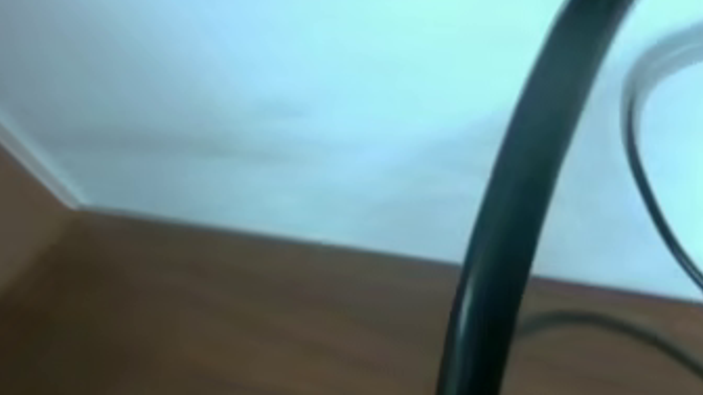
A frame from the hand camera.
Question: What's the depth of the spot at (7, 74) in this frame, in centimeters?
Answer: Close to 76.8 cm.

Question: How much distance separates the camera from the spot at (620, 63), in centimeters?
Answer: Looks like 34.1 cm.

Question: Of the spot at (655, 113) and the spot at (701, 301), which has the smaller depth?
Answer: Looks like the spot at (655, 113).

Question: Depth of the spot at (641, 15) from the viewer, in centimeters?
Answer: I'd say 31.5 cm.

